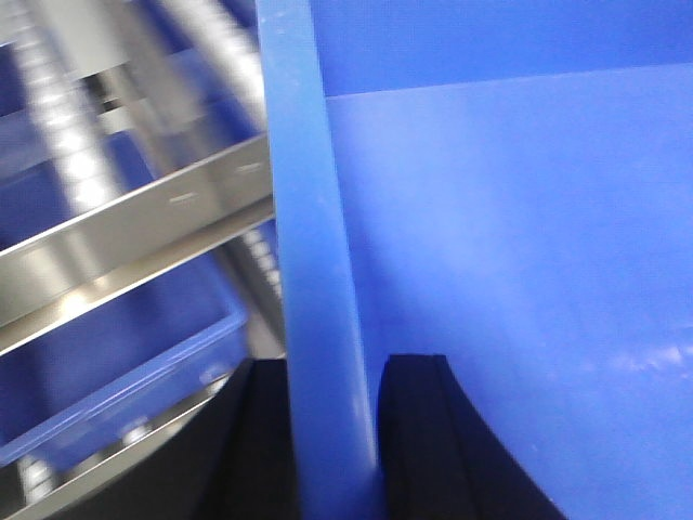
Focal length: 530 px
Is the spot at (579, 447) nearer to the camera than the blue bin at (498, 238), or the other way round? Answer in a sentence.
Between the blue bin at (498, 238) and the spot at (579, 447), the lens is nearest to the spot at (579, 447).
